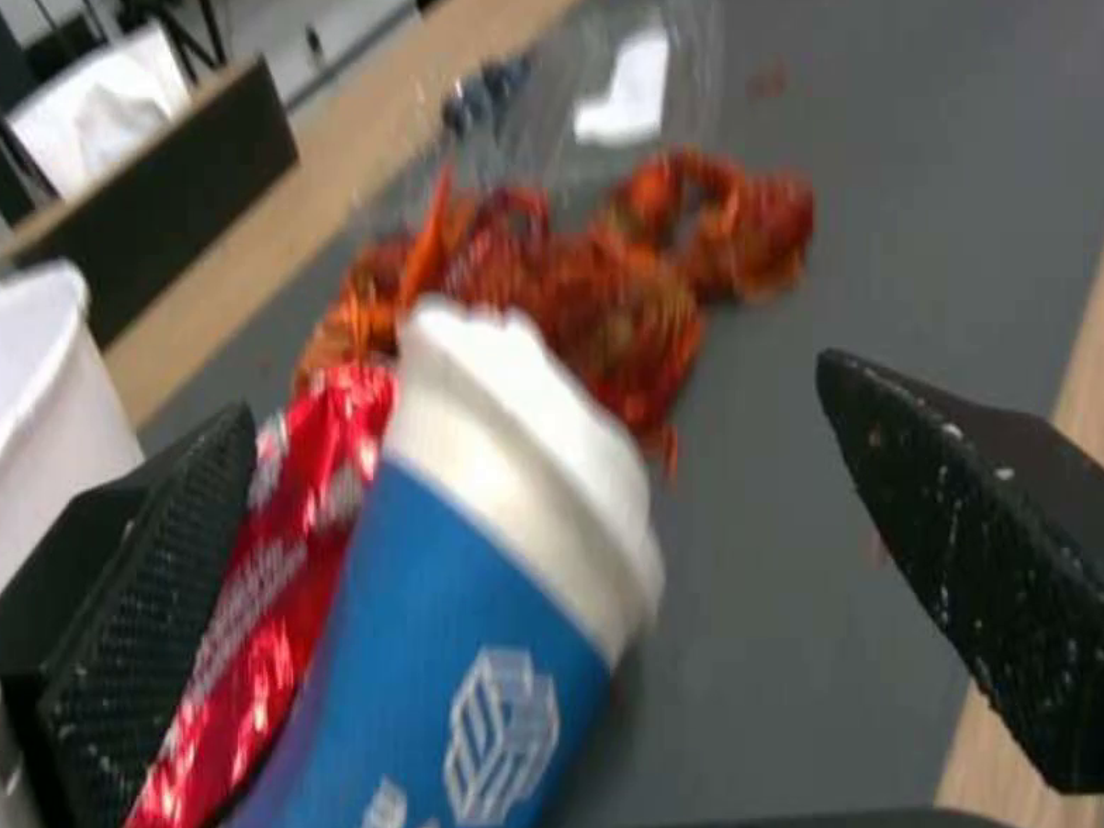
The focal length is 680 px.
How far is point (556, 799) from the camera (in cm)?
17.5
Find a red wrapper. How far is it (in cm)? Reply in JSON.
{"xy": [321, 448], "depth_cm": 19.8}
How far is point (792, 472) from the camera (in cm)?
20.7
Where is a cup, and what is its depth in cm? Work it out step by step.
Location: (500, 582)
Endpoints: (344, 567), (617, 662)
Apparent size = √((617 − 344)² + (662 − 567)²) = 289 px
Real size ≈ 6.5 cm
Depth = focal length × real size / apparent size = 680 × 6.5 / 289 = 15.3 cm
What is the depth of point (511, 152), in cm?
40.3
